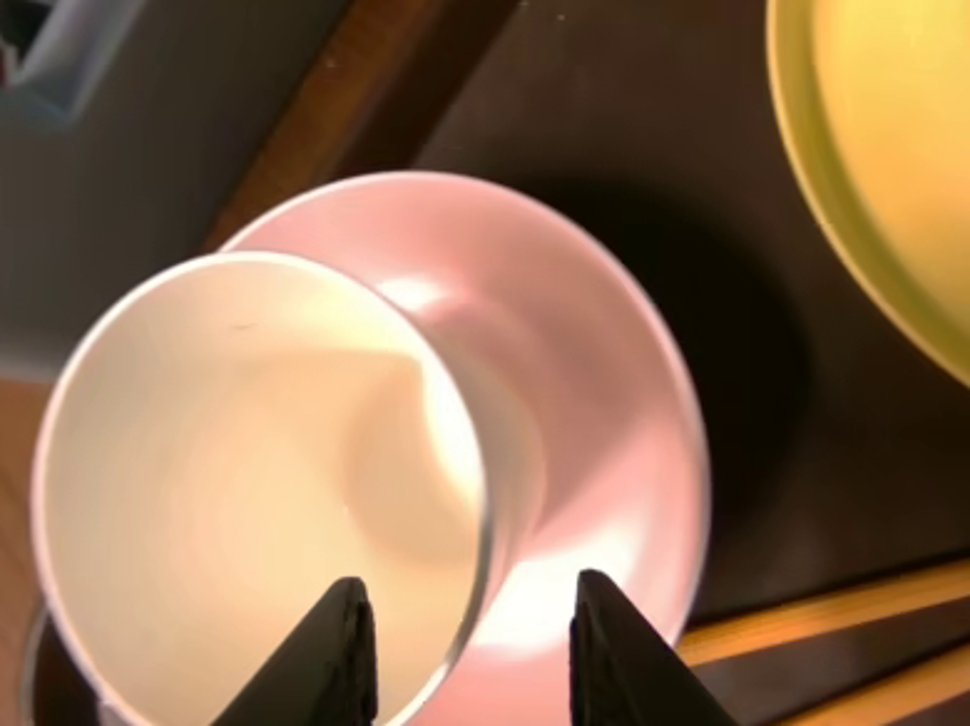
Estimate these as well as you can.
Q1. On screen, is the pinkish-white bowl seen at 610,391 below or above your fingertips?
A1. Above

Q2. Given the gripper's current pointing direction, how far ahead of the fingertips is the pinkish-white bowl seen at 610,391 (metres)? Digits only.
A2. 0.078

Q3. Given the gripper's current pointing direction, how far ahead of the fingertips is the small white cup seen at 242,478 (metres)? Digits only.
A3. 0.064

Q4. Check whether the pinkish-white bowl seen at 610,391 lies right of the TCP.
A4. Yes

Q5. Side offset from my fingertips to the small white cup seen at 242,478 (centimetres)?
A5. left: 4.3

